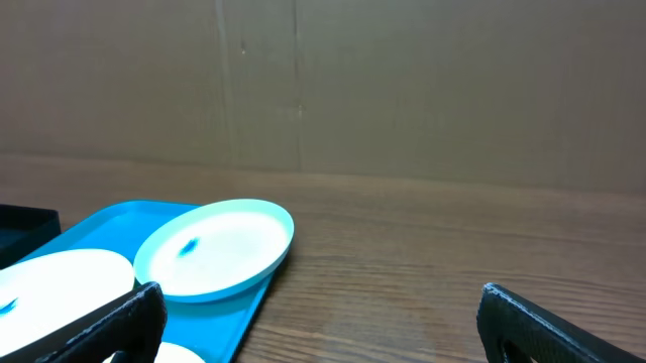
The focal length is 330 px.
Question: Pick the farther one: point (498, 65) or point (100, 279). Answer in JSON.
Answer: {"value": "point (498, 65)"}

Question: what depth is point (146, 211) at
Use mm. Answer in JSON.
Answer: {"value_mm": 512}

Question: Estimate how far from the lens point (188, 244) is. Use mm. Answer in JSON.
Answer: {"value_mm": 420}

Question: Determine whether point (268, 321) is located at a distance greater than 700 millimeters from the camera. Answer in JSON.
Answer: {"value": false}

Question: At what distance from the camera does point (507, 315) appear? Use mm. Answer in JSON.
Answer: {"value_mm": 80}

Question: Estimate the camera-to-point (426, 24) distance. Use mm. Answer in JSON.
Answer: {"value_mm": 513}

